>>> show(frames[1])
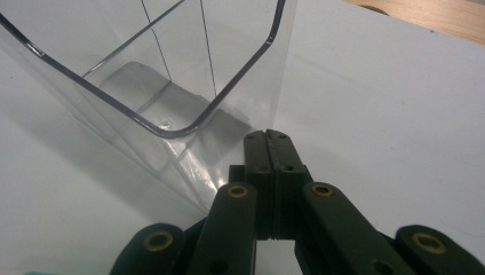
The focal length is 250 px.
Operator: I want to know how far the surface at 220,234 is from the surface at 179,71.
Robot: Close to 6.0 in.
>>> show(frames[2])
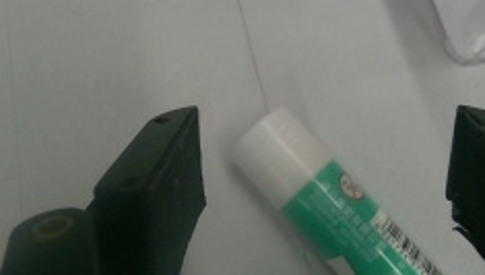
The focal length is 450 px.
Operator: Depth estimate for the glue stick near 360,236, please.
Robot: About 5.4 in.
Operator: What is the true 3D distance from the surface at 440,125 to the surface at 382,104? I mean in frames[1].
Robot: They're about 1.5 in apart.
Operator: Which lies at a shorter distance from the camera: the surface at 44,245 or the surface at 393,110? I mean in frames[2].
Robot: The surface at 44,245 is closest.
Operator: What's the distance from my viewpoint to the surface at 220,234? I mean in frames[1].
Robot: It's about 2.2 in away.
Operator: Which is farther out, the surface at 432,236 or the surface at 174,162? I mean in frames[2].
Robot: My answer is the surface at 432,236.
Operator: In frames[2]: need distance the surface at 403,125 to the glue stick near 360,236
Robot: Looks like 2.3 in.
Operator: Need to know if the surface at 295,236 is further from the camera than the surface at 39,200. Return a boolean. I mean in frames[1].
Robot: False
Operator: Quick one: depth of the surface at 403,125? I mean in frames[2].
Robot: About 6.8 in.
